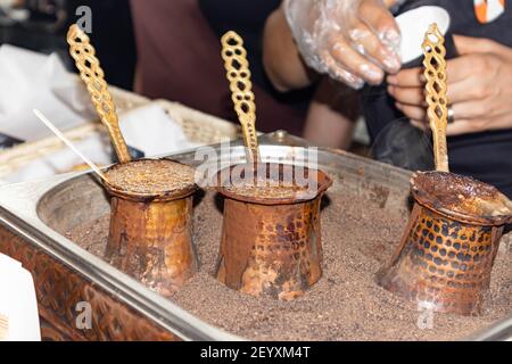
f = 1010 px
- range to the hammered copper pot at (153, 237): 90.4cm
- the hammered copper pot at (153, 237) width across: 8.2cm
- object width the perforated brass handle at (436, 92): 1.9cm
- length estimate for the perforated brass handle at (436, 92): 13.7cm
